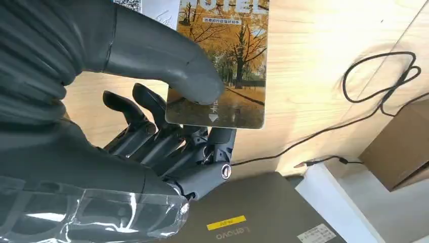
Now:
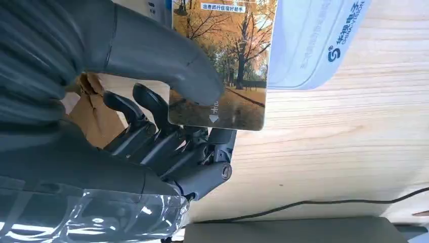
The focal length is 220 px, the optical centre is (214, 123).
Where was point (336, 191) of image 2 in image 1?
[242, 154]
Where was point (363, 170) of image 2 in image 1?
[256, 134]
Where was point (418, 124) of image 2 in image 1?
[279, 97]
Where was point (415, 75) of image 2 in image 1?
[269, 65]
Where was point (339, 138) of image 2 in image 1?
hidden
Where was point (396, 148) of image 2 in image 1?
[272, 115]
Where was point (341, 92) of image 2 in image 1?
hidden
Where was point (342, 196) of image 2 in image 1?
[247, 158]
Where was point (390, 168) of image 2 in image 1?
[271, 131]
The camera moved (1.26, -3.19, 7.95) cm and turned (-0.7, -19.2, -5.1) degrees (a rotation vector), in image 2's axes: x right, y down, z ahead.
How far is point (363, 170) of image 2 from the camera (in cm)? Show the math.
Match in image 1: (256, 134)
Lens distortion: small
Corrected for the turn = (256, 134) rotated by (0.7, 19.2, 5.1) degrees = (340, 140)
Disparity in y = 140 - 170 = -30 px
Pixels from centre = 140 - 123 = 17 px
Depth = (focal length × move down - pixels from centre × move ahead) / disparity = (220 × (-3.19) - 17 × 7.95) / (-30) = (-701.8 - 135.15) / (-30) = -836.95 / (-30) = 27.9 cm
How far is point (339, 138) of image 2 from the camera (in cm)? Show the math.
Match in image 1: hidden, so can't triangulate
Depth by eye ≈ 22.8 cm
